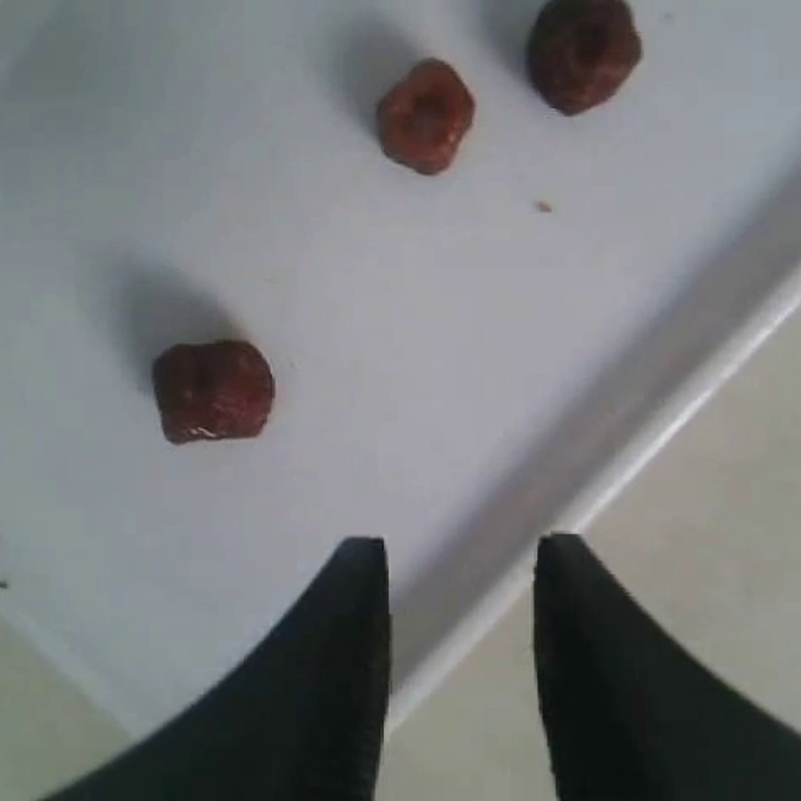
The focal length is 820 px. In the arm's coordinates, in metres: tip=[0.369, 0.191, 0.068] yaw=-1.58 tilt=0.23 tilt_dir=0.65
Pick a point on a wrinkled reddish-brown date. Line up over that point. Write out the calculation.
Wrinkled reddish-brown date: at (214, 391)
Where the gripper would land: (505, 440)
Gap right in the image ~ -0.065 m
Gap up in the image ~ 0.014 m
Image right, in the arm's axes = (cos(yaw), sin(yaw)) = (cos(-1.58), sin(-1.58)) = (-0.009, -1.000)
Image up, in the arm's axes = (-sin(yaw), cos(yaw)) = (1.000, -0.009)
Move = gap right * image right + gap up * image up = -0.065 * (-0.009, -1.000) + 0.014 * (1.000, -0.009) = (0.015, 0.065) m
Goal = tip + move = (0.369, 0.191) + (0.015, 0.065) = (0.384, 0.256) m
Length of the move = sqrt(0.015**2 + 0.065**2) = 0.067 m
Lined up before moving (within 0.02 m)? 0.067 >= 0.02, so no
